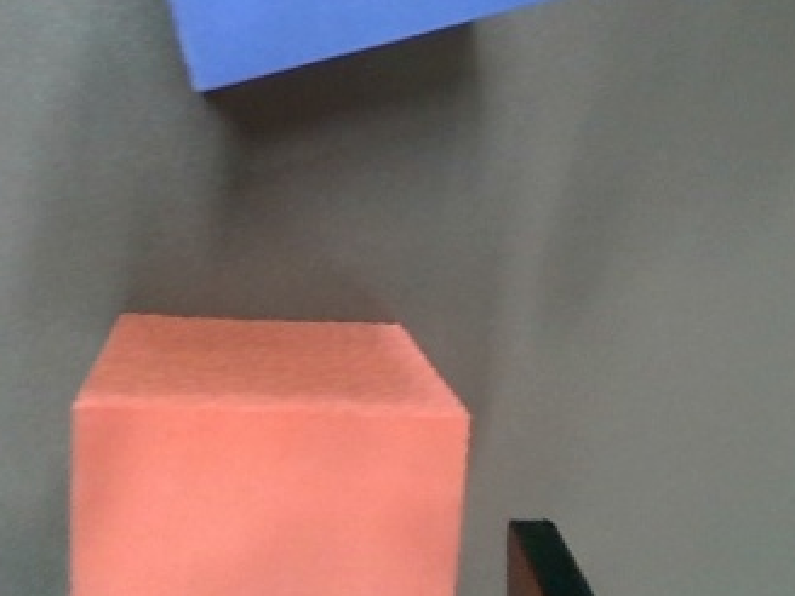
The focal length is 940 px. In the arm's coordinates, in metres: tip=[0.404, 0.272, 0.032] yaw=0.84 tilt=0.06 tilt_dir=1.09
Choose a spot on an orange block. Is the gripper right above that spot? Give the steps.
Orange block: pixel (262, 551)
Spot straight below the gripper: (246, 543)
Offset right in the image ≈ 0.003 m
Offset up in the image ≈ 0.008 m
Image right, in the arm's axes = (cos(yaw), sin(yaw)) = (cos(0.84), sin(0.84)) = (0.667, 0.745)
Image up, in the arm's axes = (-sin(yaw), cos(yaw)) = (-0.745, 0.667)
Move = offset right × image right + offset up × image up = 0.003 × (0.667, 0.745) + 0.008 × (-0.745, 0.667) = (-0.004, 0.008) m
Target = tip + move = (0.404, 0.272) + (-0.004, 0.008) = (0.400, 0.280) m
Length of the move = √((-0.004)² + 0.008²) = 0.009 m
Lined up (within 0.02 m)? 0.009 < 0.02, so yes
